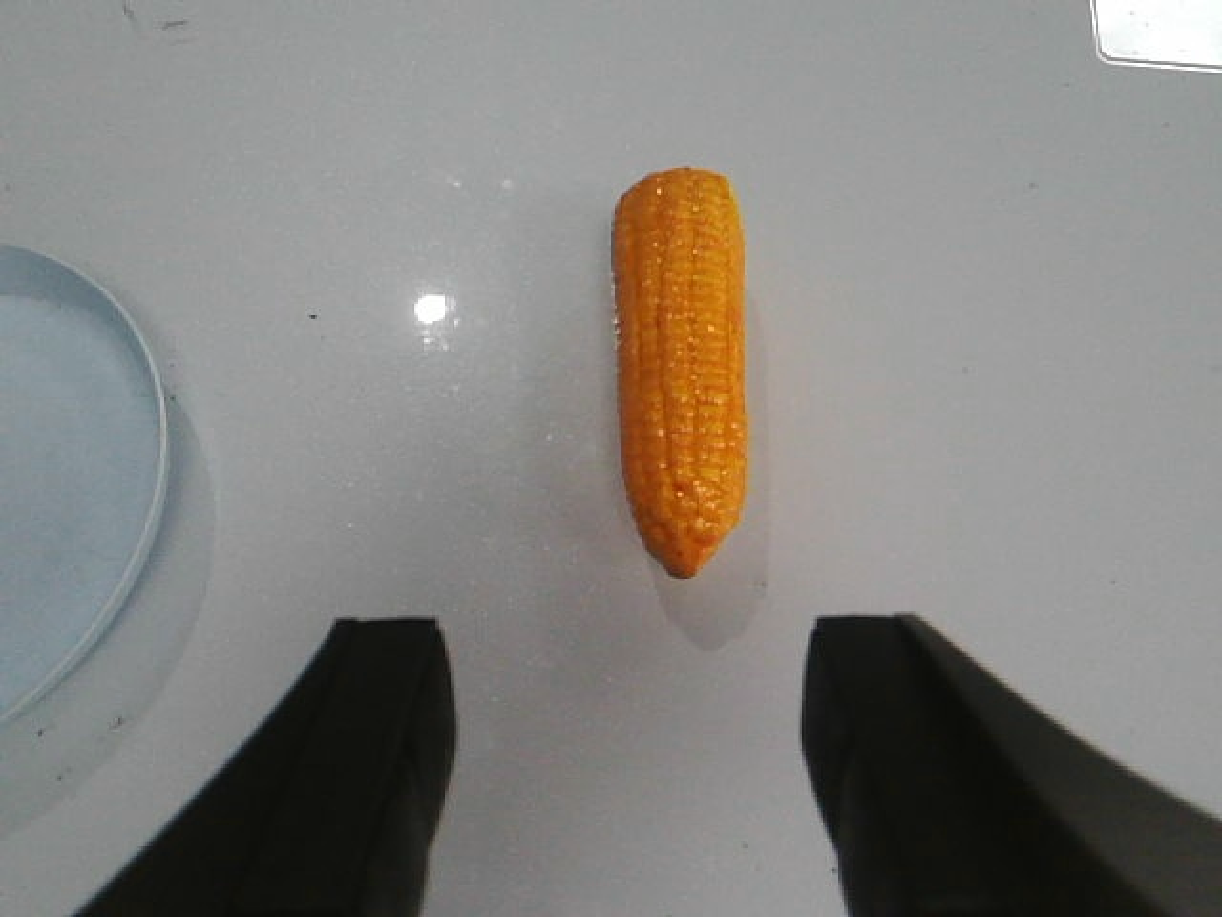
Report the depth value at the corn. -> 28.3 centimetres.
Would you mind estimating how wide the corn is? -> I'd put it at 4.0 centimetres.
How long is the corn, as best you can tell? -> It's about 13.2 centimetres long.
